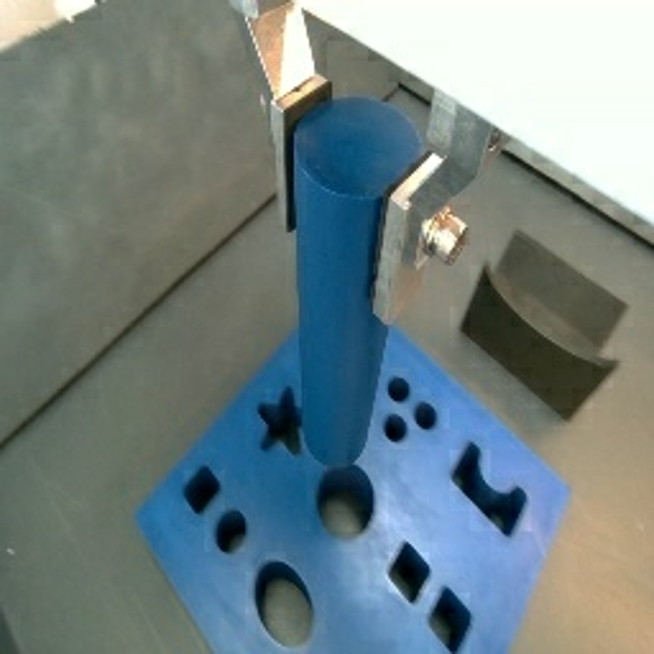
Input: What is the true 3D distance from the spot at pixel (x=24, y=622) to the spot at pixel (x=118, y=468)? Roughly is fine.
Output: 10 cm.
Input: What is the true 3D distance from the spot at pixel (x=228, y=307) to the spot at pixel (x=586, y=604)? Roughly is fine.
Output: 37 cm.
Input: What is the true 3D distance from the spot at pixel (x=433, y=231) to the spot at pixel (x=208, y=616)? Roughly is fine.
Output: 23 cm.
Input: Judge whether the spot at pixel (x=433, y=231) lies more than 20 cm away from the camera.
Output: No.
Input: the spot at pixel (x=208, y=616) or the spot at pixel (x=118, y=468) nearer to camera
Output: The spot at pixel (x=208, y=616).
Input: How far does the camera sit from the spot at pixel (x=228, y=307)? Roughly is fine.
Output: 42 cm.
